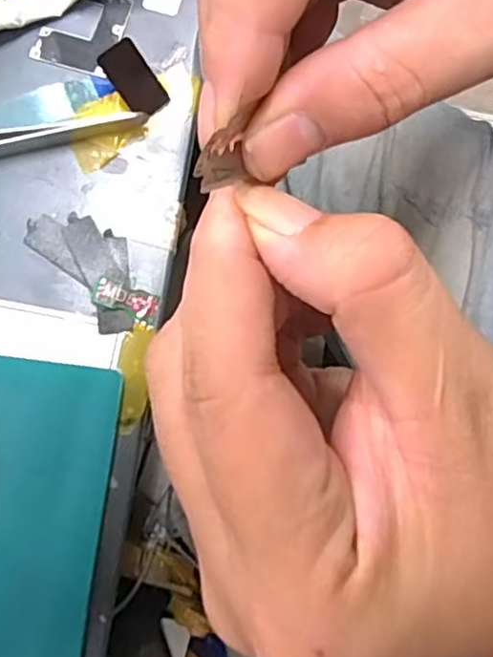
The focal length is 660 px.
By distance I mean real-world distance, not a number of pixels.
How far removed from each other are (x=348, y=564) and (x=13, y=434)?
0.084 metres

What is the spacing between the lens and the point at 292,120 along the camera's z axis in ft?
0.455

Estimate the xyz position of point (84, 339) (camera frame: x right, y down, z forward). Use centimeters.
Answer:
(-4.6, 0.1, 19.2)

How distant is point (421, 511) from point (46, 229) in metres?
0.122

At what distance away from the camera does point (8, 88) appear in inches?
7.64

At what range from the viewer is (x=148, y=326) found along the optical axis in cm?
19.4

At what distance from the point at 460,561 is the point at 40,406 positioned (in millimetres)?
99

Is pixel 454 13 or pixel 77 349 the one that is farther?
pixel 77 349

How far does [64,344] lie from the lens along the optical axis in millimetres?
190

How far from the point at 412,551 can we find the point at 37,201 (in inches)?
5.20

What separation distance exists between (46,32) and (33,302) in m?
0.088

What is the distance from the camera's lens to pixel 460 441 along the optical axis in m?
0.143

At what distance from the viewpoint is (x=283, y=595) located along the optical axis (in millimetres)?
139

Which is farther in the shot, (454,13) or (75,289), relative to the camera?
(75,289)

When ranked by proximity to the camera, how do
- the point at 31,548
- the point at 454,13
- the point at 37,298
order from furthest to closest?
1. the point at 37,298
2. the point at 31,548
3. the point at 454,13

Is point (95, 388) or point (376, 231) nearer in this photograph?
point (376, 231)

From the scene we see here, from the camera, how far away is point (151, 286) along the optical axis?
0.195m

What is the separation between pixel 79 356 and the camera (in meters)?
0.191

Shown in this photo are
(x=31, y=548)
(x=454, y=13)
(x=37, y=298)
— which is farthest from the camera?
(x=37, y=298)

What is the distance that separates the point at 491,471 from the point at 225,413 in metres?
0.055

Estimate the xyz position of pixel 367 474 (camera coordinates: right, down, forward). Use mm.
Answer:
(24, 27, 146)

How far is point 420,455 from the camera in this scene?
0.144m

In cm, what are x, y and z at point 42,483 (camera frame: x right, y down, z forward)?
(-4.9, 3.4, 17.0)
